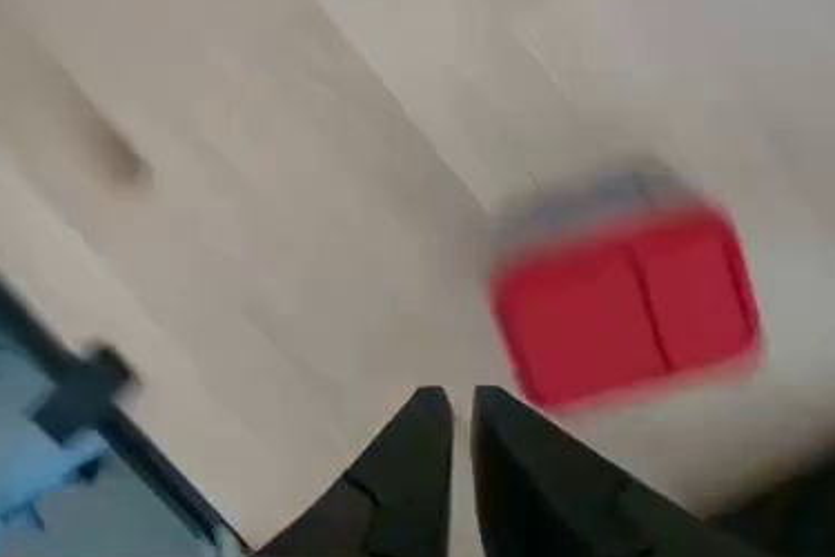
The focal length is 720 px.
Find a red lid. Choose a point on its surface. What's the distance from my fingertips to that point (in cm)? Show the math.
Where the fingertips would meet: at (456, 413), depth: about 10.9 cm
Red lid: at (622, 306), depth: about 18.6 cm
Forward = object depth - fingertip depth = 18.6 - 10.9 = 7.7 cm
Right of the fingertips: about 5.0 cm
Down from the fingertips: about -1.4 cm
Straight-line distance = sqrt(forward^2 + right^2 + down^2) = sqrt(7.7^2 + 5.0^2 + (-1.4)^2) = 9.3 cm
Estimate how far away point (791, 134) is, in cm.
24.8
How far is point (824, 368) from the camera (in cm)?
26.9
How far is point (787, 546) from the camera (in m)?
0.27
